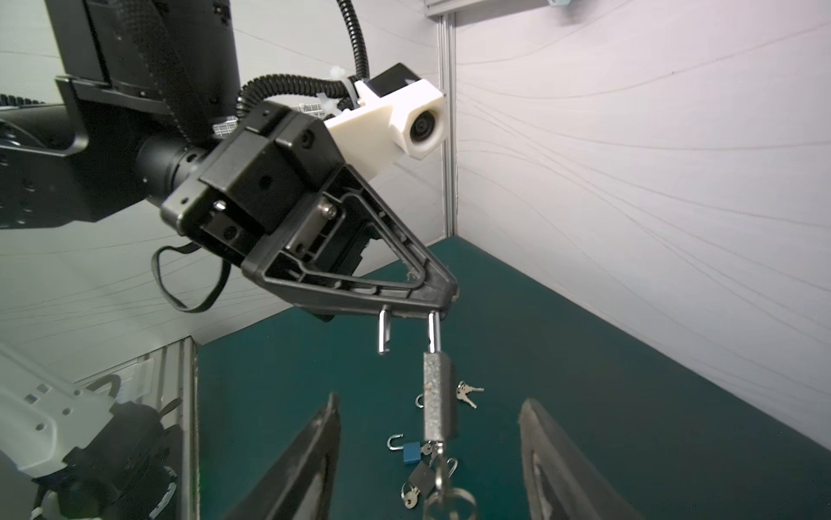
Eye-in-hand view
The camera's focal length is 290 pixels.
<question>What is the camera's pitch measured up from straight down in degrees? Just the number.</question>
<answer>58</answer>
